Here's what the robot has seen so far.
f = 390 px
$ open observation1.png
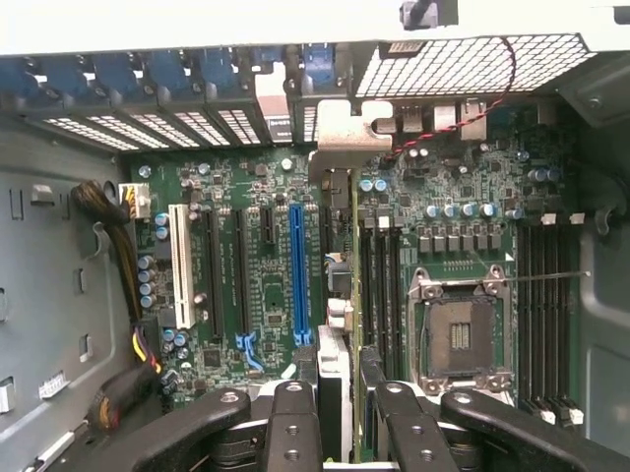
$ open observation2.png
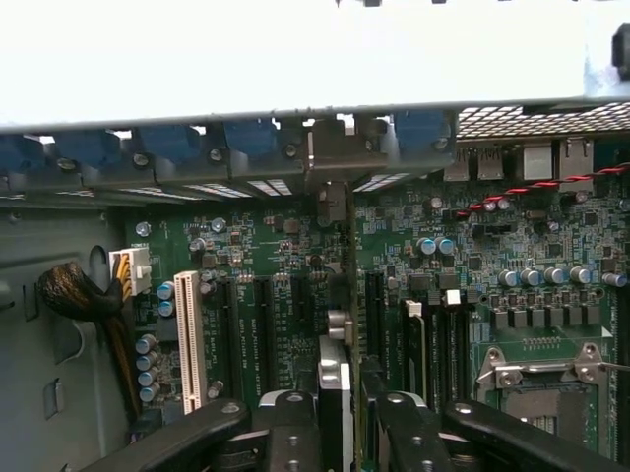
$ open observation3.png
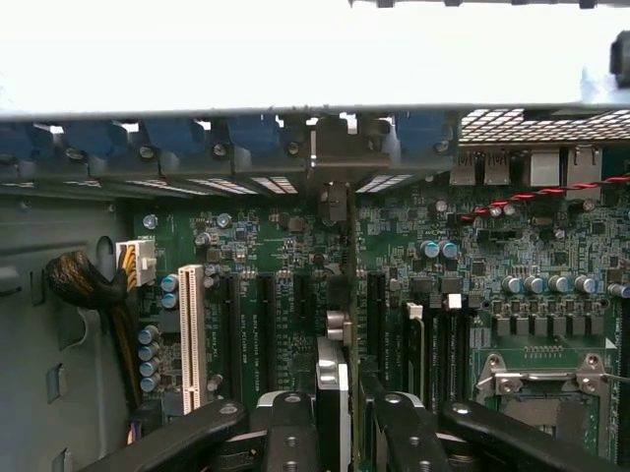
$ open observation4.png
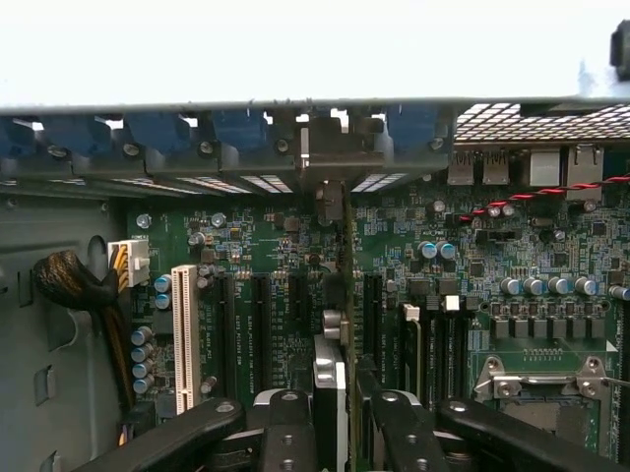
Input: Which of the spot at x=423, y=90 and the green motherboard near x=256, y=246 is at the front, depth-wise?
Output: The spot at x=423, y=90.
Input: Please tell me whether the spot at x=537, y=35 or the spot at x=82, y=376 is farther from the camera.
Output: The spot at x=82, y=376.
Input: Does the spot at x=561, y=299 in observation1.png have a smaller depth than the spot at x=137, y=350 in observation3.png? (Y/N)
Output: N.
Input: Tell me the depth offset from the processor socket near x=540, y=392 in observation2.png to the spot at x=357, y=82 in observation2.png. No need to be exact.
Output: -156 millimetres.
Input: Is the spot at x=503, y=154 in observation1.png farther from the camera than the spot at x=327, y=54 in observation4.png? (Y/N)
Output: Y.
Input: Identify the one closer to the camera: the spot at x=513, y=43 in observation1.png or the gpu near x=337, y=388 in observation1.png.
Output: The gpu near x=337, y=388 in observation1.png.
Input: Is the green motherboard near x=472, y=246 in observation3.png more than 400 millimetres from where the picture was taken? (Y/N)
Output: N.
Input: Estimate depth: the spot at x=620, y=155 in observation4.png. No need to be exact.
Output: 199 millimetres.
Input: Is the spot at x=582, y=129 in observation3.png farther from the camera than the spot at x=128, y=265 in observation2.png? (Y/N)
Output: N.
